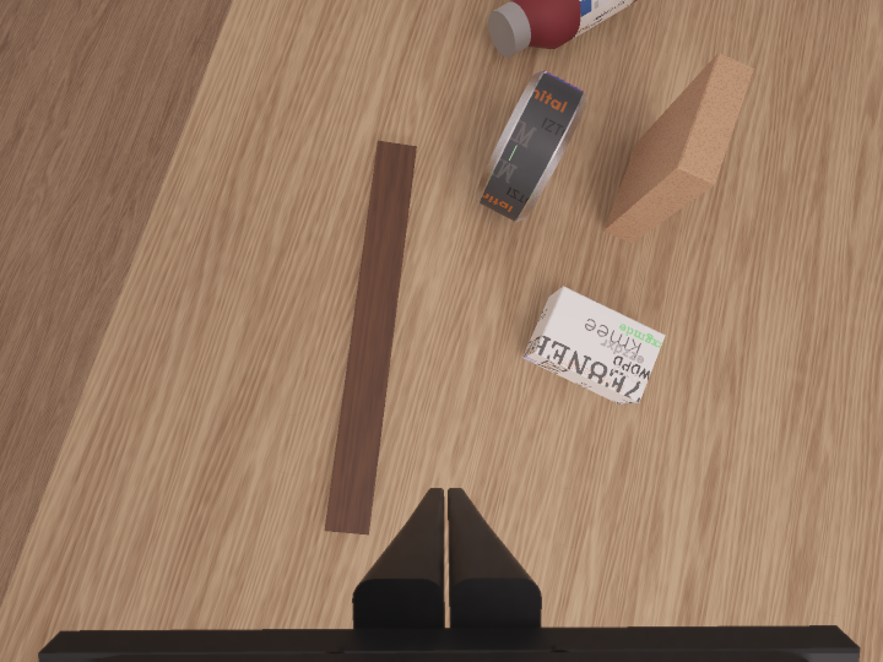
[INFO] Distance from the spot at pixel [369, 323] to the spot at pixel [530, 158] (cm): 14 centimetres
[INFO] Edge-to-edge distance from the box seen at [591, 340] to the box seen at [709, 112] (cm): 6 centimetres
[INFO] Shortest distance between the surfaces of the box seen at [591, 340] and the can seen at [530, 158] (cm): 5 centimetres
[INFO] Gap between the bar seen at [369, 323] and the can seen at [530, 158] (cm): 4 centimetres
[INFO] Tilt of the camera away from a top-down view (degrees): 11 degrees
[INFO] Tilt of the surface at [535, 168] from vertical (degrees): 49 degrees
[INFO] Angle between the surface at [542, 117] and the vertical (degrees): 83 degrees
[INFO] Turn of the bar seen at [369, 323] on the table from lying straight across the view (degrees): 84 degrees
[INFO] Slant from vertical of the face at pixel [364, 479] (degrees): 90 degrees
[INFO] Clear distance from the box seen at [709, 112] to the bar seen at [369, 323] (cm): 14 centimetres
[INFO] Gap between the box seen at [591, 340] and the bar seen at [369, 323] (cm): 9 centimetres
